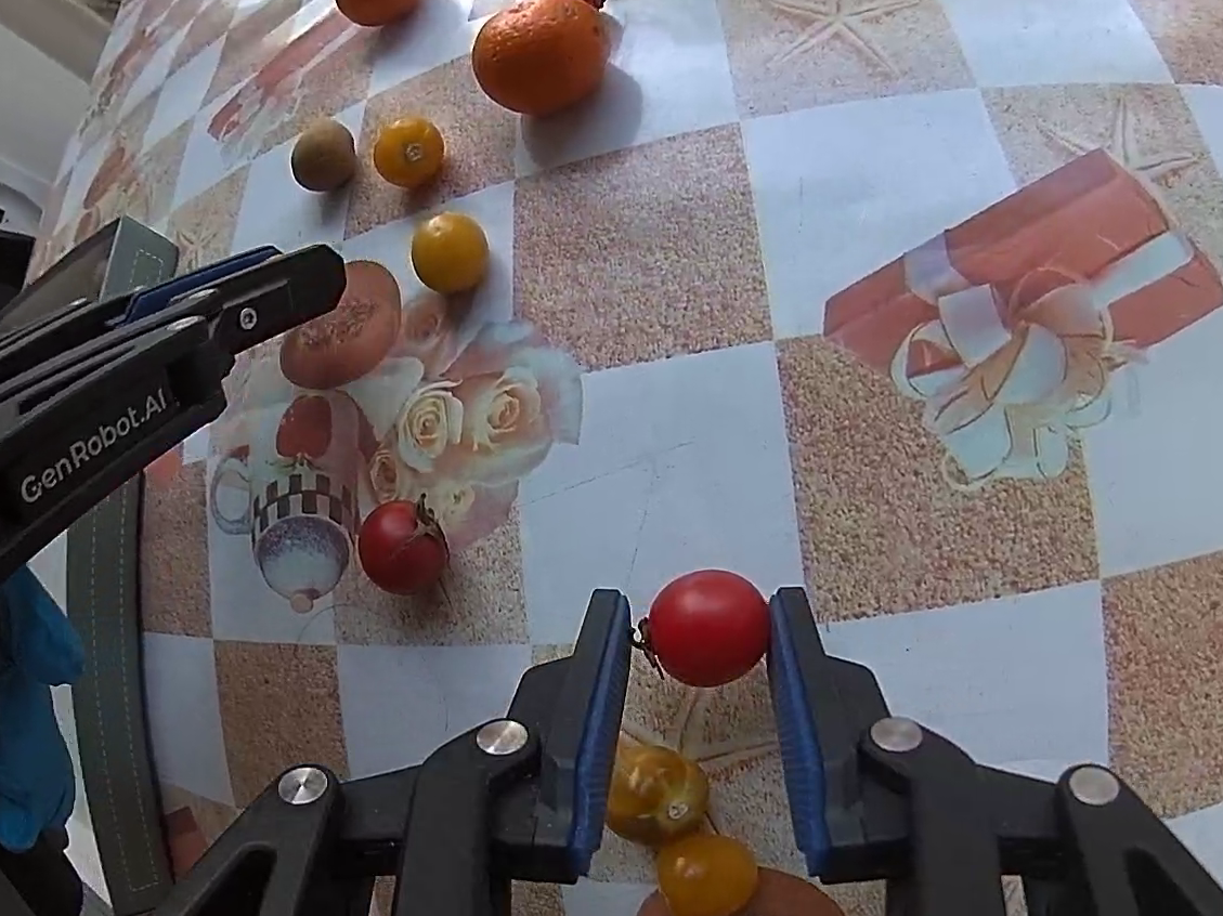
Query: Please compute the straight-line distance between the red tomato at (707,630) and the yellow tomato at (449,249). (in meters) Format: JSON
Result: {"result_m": 0.116}
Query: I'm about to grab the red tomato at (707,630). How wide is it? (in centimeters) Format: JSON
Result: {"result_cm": 2.2}
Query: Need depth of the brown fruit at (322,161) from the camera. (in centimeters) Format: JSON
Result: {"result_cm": 17.9}
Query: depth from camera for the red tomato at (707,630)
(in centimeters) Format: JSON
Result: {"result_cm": 11.1}
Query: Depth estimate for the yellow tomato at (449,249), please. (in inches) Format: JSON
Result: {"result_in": 6.3}
